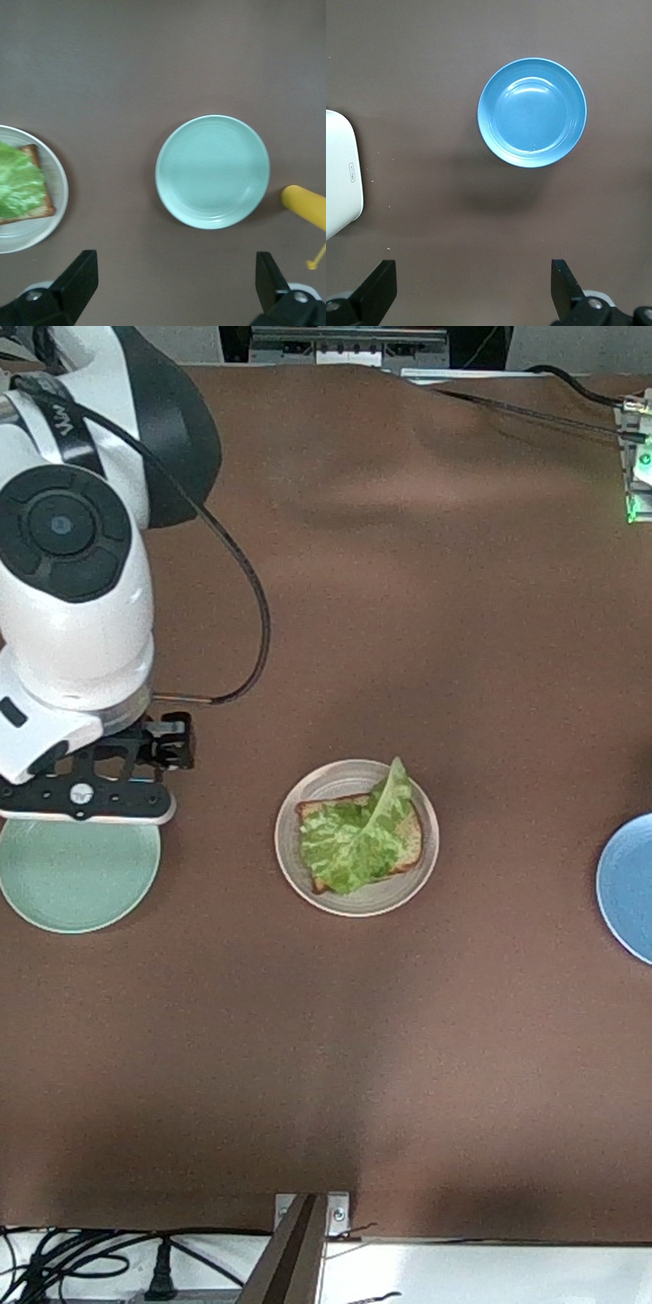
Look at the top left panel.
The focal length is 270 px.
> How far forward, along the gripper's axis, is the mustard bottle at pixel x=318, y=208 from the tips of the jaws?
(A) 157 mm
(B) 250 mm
B
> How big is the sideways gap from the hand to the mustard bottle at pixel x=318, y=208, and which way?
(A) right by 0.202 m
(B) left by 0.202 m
A
